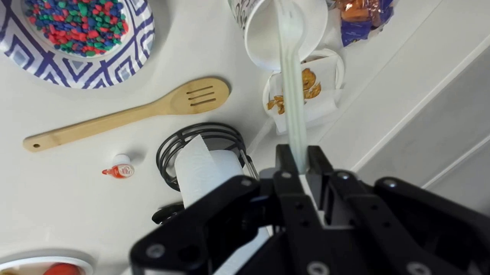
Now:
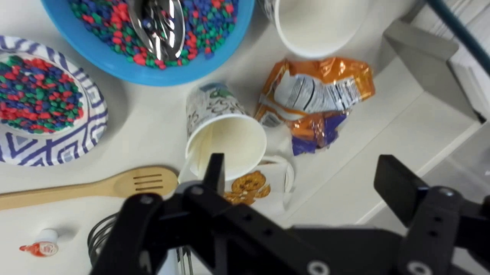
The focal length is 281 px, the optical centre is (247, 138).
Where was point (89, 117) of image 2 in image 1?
[135, 29]
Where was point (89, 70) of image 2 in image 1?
out of view
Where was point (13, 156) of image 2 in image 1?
[75, 80]
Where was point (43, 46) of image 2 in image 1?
out of view
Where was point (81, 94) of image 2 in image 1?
[122, 5]
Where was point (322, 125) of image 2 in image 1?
[377, 0]
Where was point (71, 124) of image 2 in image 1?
[119, 41]
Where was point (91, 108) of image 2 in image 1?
[136, 16]
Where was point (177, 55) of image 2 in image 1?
out of view
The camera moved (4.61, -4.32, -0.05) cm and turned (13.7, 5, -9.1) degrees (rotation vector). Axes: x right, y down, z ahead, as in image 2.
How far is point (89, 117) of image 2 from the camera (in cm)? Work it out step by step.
Same point in image 1: (135, 29)
Lens distortion: small
With the camera's turn undone = (135, 29) rotated by (-13.7, -5, 9.1) degrees = (127, 81)
Parallax in x = 127 - 89 = 38 px
Pixels from centre = 127 - 247 = -120 px
Depth = (focal length × move right - pixels from centre × move ahead) / parallax = (281 × 4.61 - (-120) × (-0.05)) / 38 = (1295.41 - 6) / 38 = 1289.41 / 38 = 33.9 cm
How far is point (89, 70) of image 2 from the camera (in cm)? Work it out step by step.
Same point in image 1: out of view, so can't triangulate
Depth by eye ≈ 31.5 cm
